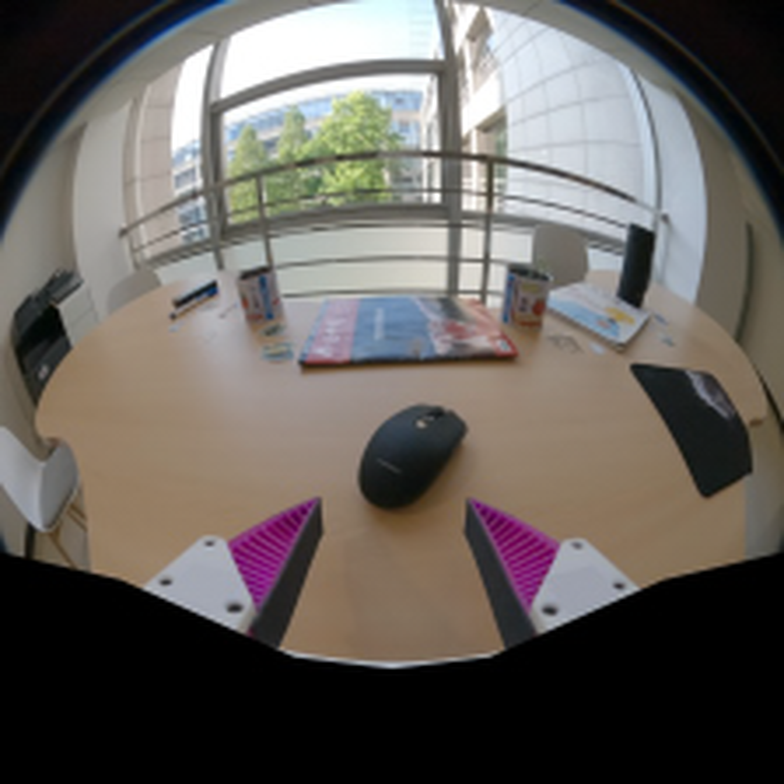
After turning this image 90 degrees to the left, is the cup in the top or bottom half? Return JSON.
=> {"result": "top"}
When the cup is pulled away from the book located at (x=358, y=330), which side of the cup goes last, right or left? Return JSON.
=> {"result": "left"}
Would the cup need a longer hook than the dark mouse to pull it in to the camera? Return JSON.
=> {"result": "yes"}
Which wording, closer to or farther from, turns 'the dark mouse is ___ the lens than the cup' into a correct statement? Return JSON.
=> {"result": "closer to"}
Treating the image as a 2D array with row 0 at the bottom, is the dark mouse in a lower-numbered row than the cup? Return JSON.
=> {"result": "yes"}
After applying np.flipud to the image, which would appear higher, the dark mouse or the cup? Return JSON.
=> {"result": "the dark mouse"}
